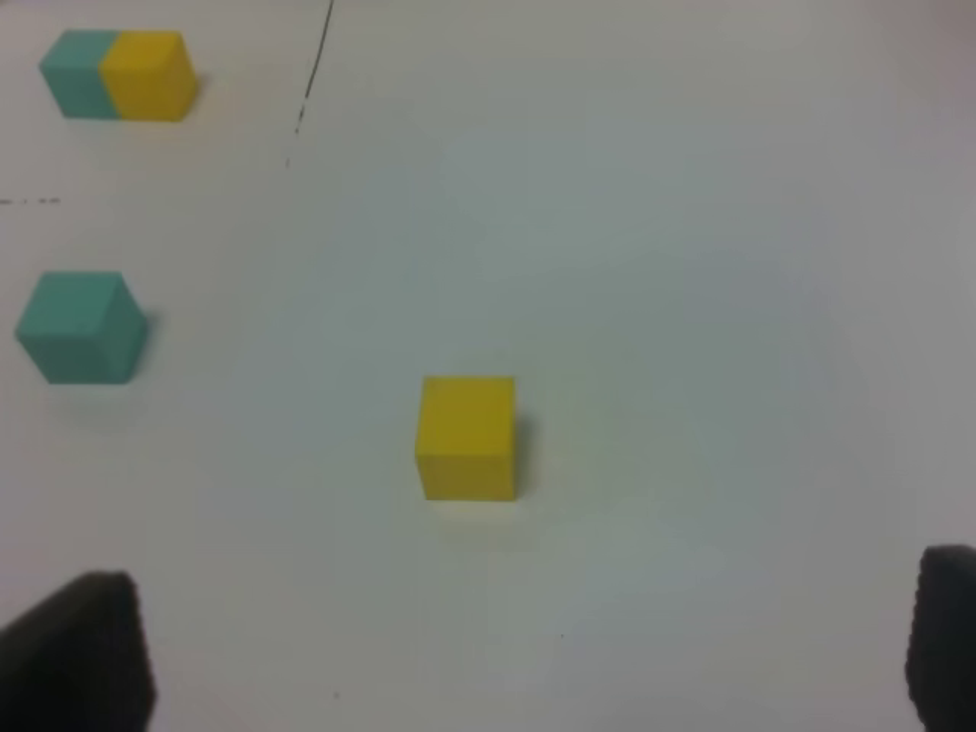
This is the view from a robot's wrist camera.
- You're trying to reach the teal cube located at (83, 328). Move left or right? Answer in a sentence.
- For alignment with the teal cube located at (83, 328), the direction of travel is left.
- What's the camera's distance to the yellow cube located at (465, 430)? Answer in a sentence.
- The yellow cube located at (465, 430) sits 15.2 inches from the camera.
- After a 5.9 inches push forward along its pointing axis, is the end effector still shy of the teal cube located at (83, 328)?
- yes
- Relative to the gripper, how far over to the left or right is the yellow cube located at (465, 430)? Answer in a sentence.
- Measured left/right from the fingertips, the yellow cube located at (465, 430) sits 0.5 inches left.
